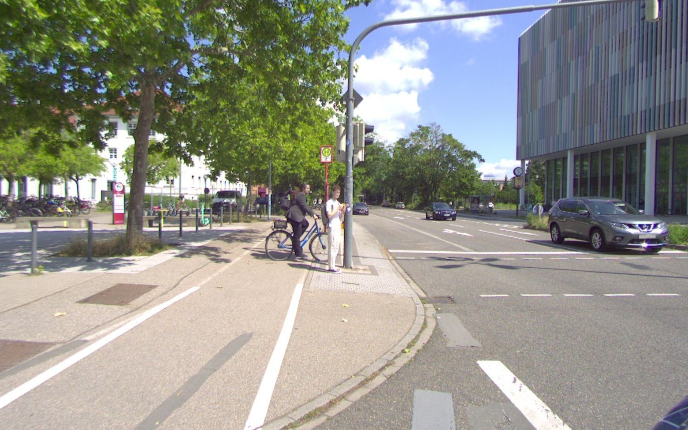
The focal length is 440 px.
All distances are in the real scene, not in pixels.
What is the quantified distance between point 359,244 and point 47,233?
12.0 meters

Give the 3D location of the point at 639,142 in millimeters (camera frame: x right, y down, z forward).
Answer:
(34820, -8253, 53240)

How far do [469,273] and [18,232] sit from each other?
17.0 m

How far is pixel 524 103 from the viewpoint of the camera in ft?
233

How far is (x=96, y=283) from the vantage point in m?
6.73

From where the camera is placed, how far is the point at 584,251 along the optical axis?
13.6m

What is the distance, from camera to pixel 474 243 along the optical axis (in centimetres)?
1657

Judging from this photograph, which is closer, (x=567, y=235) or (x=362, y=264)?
(x=362, y=264)

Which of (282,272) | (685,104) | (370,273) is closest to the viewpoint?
(282,272)

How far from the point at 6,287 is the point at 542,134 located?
69310 millimetres

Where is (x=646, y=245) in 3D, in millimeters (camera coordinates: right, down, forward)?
(8938, 869, 13432)

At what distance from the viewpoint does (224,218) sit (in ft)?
75.7

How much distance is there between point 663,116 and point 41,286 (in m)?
50.4

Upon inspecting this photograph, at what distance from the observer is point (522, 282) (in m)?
8.61

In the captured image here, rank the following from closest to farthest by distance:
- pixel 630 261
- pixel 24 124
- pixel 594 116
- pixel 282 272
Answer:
1. pixel 282 272
2. pixel 24 124
3. pixel 630 261
4. pixel 594 116

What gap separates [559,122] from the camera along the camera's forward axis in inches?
2383

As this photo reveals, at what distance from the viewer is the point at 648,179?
44.2m

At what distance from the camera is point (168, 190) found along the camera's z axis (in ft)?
182

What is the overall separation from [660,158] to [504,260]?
1896 inches

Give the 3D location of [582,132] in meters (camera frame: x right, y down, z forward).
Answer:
(29.09, -9.68, 54.76)

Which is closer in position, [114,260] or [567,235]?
[114,260]

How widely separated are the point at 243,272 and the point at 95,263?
116 inches

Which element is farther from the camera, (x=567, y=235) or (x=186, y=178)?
(x=186, y=178)
